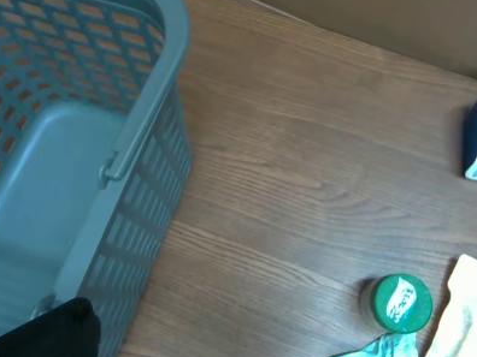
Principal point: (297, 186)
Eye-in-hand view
What translation vector, in inches, points from the camera to the jar? Axes: x forward, y left, z up.
Answer: 17.1, -4.3, -4.9
